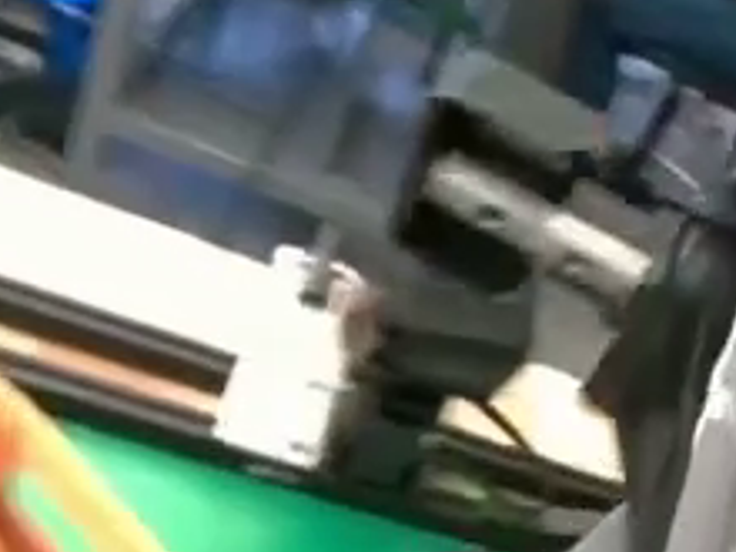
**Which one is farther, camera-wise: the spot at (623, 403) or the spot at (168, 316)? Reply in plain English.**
The spot at (168, 316) is further.

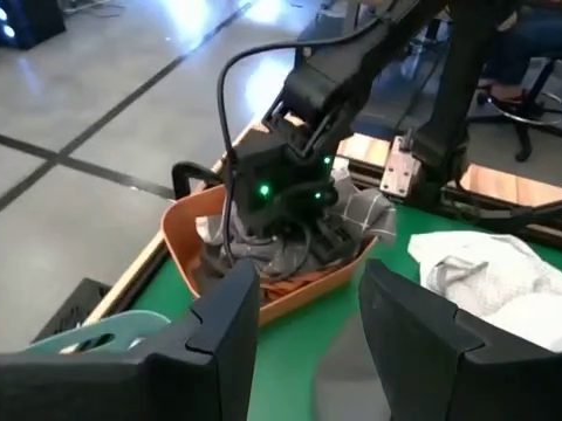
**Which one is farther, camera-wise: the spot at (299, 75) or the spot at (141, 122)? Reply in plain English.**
The spot at (141, 122) is further.

